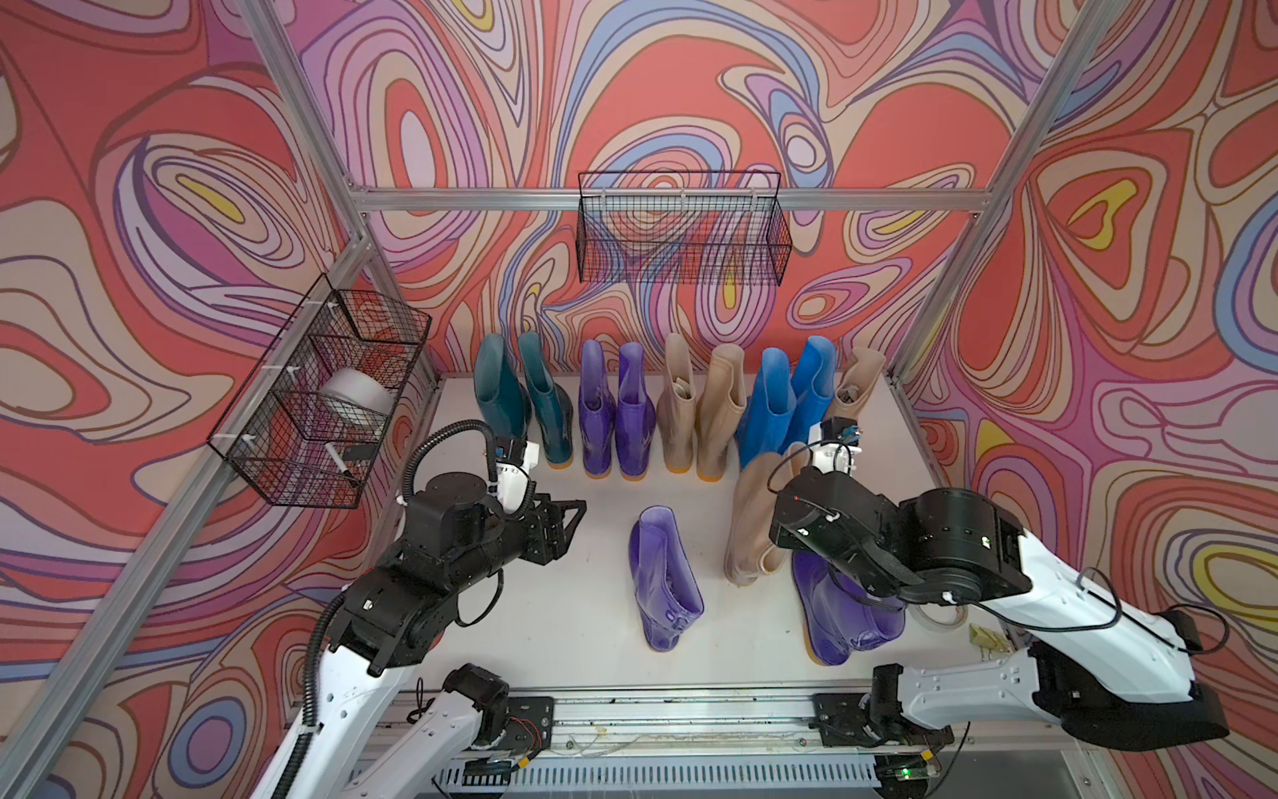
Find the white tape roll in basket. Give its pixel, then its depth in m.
(354, 386), 0.749 m
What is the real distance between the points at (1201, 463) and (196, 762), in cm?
126.9
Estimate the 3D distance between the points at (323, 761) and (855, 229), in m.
1.125
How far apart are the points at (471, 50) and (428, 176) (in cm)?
22.4
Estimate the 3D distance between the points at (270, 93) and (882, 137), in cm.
98.1
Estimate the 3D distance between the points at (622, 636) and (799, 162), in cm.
90.6
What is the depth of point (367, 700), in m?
0.401
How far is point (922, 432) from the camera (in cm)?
117.1
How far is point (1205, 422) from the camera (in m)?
0.571
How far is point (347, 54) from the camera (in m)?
0.748
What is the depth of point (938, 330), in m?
1.110
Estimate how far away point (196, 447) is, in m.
0.609
